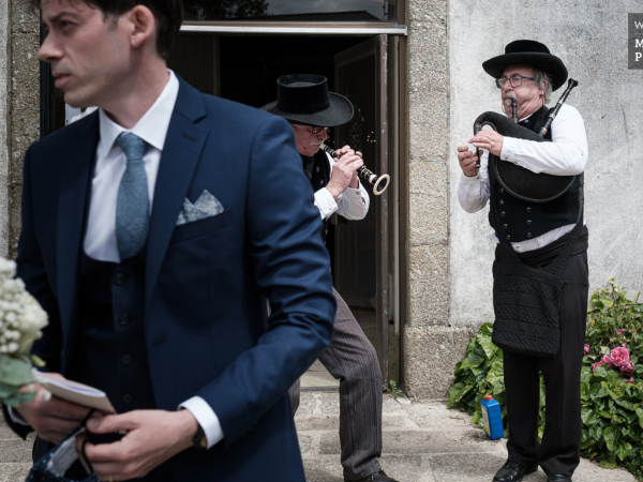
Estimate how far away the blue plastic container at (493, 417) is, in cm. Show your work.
Endpoints: (488, 394), (495, 439)
Real size ≈ 28.0 cm
Apparent size = √((495 − 488)² + (439 − 394)²) = 46 px
Focal length ≈ 720 px
Distance = focal length × real size / apparent size = 720 × 28.0 / 46 = 438.3 cm
